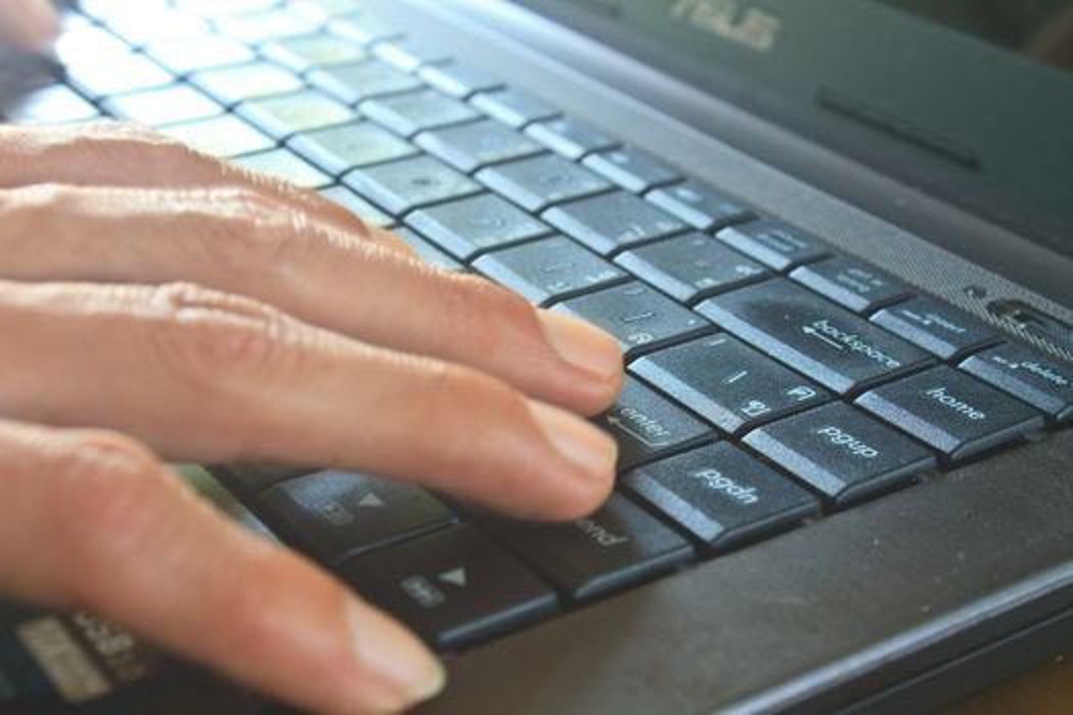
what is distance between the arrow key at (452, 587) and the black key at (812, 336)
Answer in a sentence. The direct distance between the arrow key at (452, 587) and the black key at (812, 336) works out to 0.068 metres.
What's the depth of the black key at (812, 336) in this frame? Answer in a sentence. As far as I can tell, the black key at (812, 336) is 0.257 metres from the camera.
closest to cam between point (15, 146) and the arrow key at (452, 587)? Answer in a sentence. Of the two, point (15, 146) and the arrow key at (452, 587), the one nearest the camera is the arrow key at (452, 587).
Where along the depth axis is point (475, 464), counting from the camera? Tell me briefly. From the lens, point (475, 464) is about 0.214 metres away.
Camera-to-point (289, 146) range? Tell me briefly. The image puts point (289, 146) at a depth of 0.304 metres.
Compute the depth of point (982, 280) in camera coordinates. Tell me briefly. From the lens, point (982, 280) is about 0.275 metres away.
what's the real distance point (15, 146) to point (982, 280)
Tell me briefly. Point (15, 146) and point (982, 280) sit about 0.120 metres from each other.
